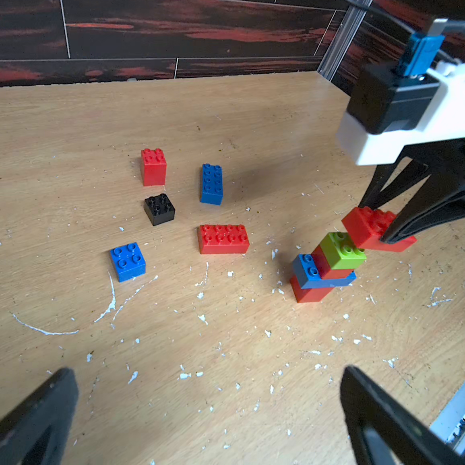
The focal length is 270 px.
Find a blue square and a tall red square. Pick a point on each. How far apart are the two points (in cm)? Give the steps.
Blue square: pixel (127, 260), depth ≈ 30.3 cm
Tall red square: pixel (153, 166), depth ≈ 38.1 cm
Gap across the image ≈ 11.6 cm
Depth gap = 38.1 - 30.3 = 7.8 cm
Straight-line distance = √(gap across the image² + depth gap²) = √(11.6² + 7.8²) = 14.0 cm
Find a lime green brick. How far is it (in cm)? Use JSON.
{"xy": [342, 250], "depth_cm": 27.2}
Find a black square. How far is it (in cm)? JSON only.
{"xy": [159, 208], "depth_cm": 35.7}
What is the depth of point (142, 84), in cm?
57.8
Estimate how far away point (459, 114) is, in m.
0.15
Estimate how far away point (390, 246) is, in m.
0.25
